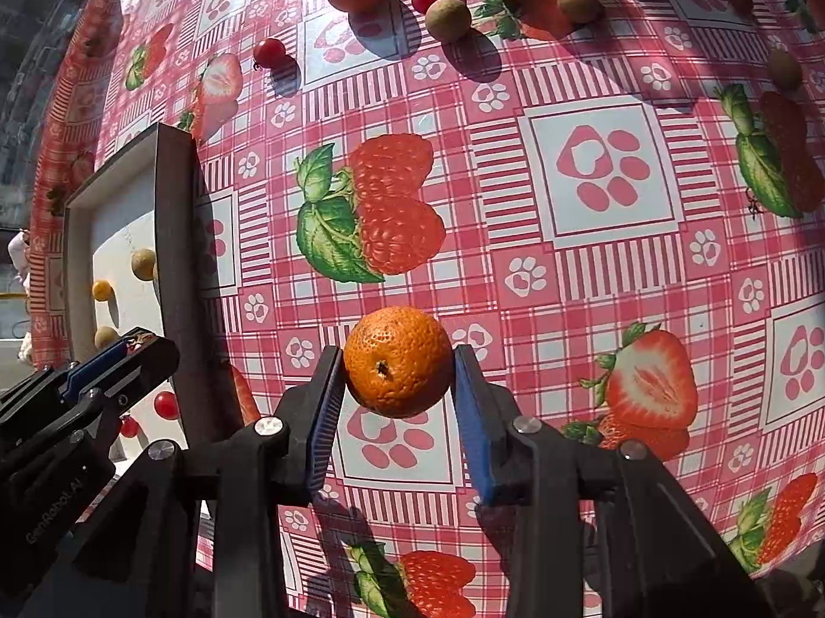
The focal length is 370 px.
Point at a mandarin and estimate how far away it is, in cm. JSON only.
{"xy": [397, 362], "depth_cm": 10.4}
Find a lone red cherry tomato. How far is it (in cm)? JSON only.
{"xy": [269, 53], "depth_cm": 20.8}
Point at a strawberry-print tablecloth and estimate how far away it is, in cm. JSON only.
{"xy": [596, 240], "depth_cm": 15.3}
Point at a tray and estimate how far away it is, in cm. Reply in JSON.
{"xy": [167, 228], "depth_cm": 21.6}
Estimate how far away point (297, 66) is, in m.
0.22
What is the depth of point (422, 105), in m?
0.19
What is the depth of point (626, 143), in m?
0.15
